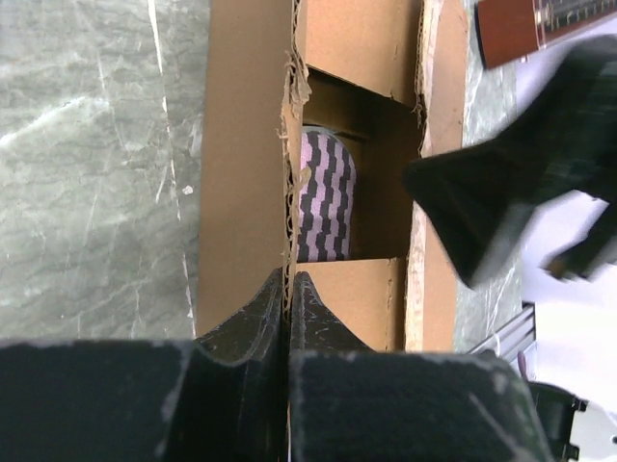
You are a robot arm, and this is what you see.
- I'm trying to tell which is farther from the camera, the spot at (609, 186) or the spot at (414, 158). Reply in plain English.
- The spot at (414, 158), I'd say.
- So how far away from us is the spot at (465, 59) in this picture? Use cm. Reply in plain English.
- Somewhere near 28 centimeters.
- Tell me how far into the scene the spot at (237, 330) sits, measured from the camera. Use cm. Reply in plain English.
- 9 centimeters from the camera.
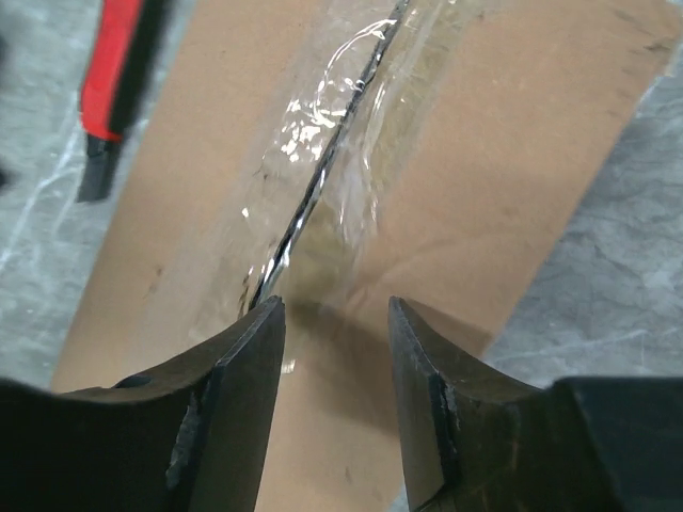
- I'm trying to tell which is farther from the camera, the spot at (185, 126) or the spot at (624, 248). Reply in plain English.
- The spot at (624, 248), I'd say.
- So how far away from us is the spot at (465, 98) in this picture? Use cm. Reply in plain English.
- Somewhere near 14 centimeters.
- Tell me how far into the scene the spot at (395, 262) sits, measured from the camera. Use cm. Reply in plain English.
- 15 centimeters from the camera.
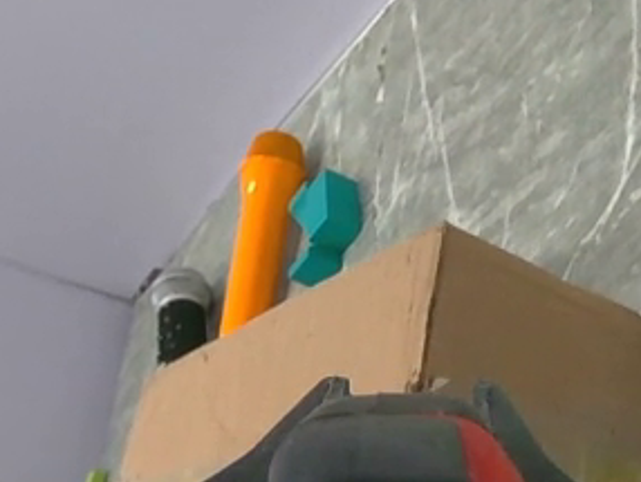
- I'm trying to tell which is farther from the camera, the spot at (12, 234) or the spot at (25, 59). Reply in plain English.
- The spot at (12, 234), I'd say.
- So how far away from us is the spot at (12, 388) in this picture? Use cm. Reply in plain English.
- Somewhere near 96 centimeters.
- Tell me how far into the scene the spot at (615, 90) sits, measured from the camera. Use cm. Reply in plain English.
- 39 centimeters from the camera.
